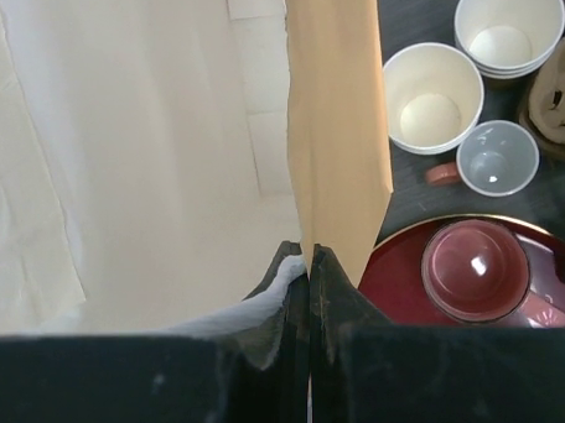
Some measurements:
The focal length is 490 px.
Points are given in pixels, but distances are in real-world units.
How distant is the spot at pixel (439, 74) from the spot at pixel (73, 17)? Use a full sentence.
The estimated distance from the spot at pixel (439, 74) to the spot at pixel (73, 17) is 29.5 cm.
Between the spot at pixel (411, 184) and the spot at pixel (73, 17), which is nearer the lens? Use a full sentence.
From the camera's viewpoint, the closer of the spot at pixel (73, 17) and the spot at pixel (411, 184) is the spot at pixel (73, 17).
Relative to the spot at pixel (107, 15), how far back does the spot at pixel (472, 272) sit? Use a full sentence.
Subtracting the depth of the spot at pixel (107, 15) from that of the spot at pixel (472, 272) gives 19.1 cm.
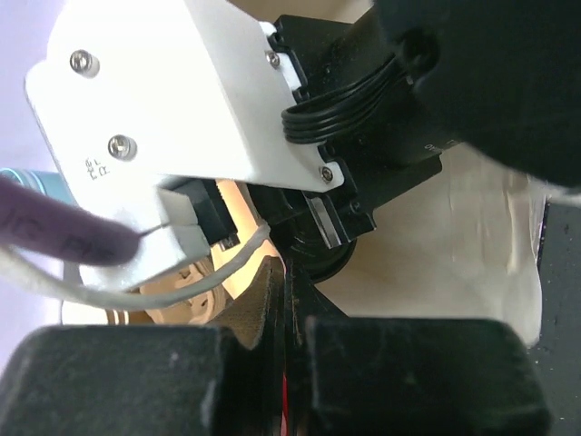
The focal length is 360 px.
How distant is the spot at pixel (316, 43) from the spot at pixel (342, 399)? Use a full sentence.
The estimated distance from the spot at pixel (316, 43) to the spot at pixel (342, 399) is 12.7 cm.
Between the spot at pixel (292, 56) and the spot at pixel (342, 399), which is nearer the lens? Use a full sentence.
From the camera's viewpoint, the closer of the spot at pixel (342, 399) and the spot at pixel (292, 56) is the spot at pixel (342, 399).
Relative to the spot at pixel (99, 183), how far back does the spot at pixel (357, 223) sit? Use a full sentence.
Subtracting the depth of the spot at pixel (99, 183) from that of the spot at pixel (357, 223) gives 4.5 cm.
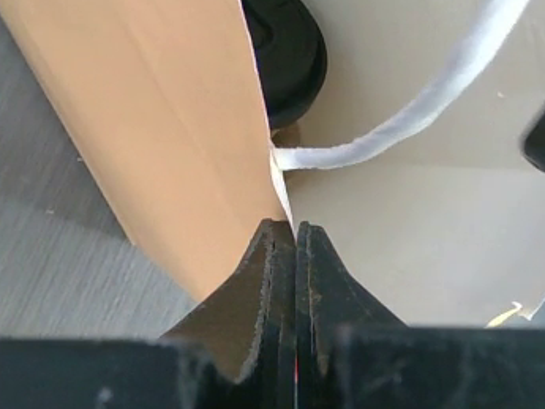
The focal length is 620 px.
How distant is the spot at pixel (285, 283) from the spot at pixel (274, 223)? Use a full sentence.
The estimated distance from the spot at pixel (285, 283) to the spot at pixel (274, 223) is 3.7 cm.
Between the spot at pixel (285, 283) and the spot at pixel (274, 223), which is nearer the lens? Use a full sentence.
From the camera's viewpoint, the closer of the spot at pixel (274, 223) and the spot at pixel (285, 283) is the spot at pixel (285, 283).
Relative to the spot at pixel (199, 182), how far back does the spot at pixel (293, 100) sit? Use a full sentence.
Subtracting the depth of the spot at pixel (199, 182) from that of the spot at pixel (293, 100) gives 9.4 cm.
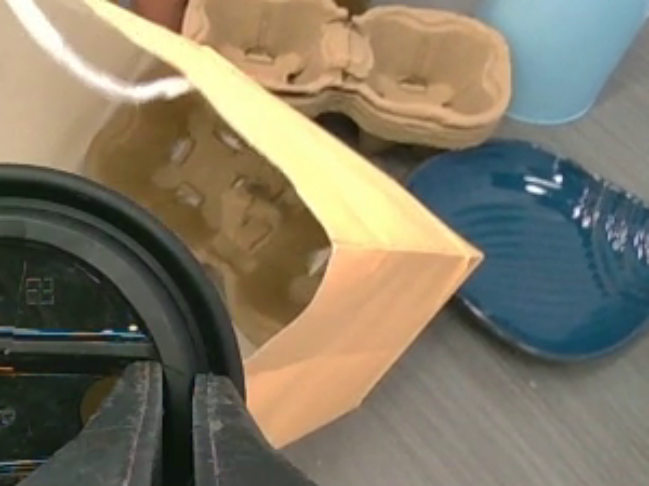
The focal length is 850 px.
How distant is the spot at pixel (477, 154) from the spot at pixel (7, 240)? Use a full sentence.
The estimated distance from the spot at pixel (477, 154) to the spot at pixel (7, 240) is 46.6 cm.
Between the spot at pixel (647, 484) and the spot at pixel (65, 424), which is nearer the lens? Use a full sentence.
From the camera's viewpoint, the closer of the spot at pixel (65, 424) and the spot at pixel (647, 484) is the spot at pixel (65, 424).
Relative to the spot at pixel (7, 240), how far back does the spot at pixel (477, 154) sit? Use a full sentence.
Subtracting the depth of the spot at pixel (7, 240) from that of the spot at pixel (477, 154) gives 43.7 cm.
